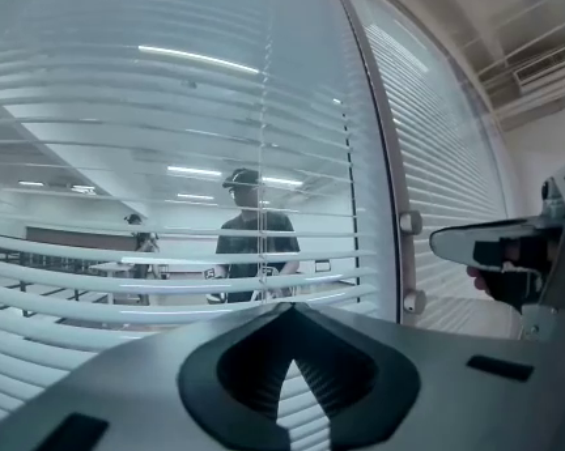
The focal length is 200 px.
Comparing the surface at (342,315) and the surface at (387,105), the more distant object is the surface at (387,105).
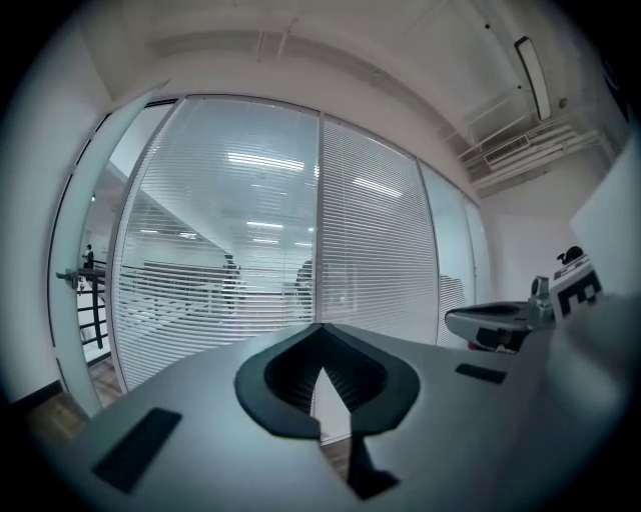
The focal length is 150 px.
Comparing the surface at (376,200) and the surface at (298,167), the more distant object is the surface at (376,200).
